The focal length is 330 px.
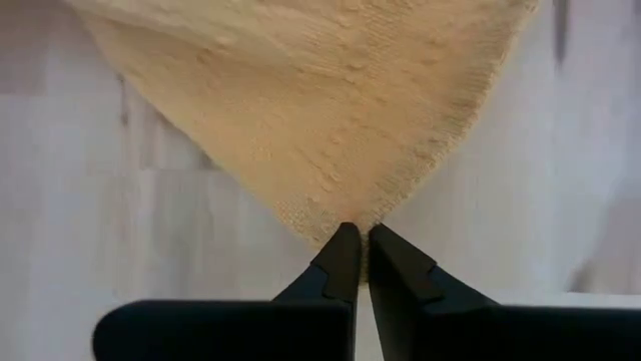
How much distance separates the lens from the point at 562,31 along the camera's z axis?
0.139 meters

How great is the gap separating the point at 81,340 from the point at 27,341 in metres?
0.022

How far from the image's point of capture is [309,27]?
0.125 metres

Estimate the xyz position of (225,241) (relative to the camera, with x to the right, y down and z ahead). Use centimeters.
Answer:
(-4.1, 2.4, 13.6)

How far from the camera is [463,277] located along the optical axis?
0.135 metres

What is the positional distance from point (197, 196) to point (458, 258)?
4.43 inches

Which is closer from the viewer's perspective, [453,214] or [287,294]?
[287,294]

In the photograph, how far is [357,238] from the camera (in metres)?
0.092

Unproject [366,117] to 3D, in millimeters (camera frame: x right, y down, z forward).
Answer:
(17, -26, 128)

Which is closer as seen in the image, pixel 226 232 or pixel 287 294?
pixel 287 294

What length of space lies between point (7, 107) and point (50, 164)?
0.030 m

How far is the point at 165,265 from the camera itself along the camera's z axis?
0.136 meters

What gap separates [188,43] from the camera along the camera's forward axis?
0.417 feet

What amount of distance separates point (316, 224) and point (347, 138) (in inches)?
1.39

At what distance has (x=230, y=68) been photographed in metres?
0.128

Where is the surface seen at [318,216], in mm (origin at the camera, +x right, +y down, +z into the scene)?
(-2, 13, 127)

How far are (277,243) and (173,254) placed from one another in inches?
1.74

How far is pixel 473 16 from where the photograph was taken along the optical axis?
129 millimetres

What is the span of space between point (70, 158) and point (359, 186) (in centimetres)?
12.3

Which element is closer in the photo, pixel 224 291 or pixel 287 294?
pixel 287 294

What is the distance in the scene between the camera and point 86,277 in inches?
5.29
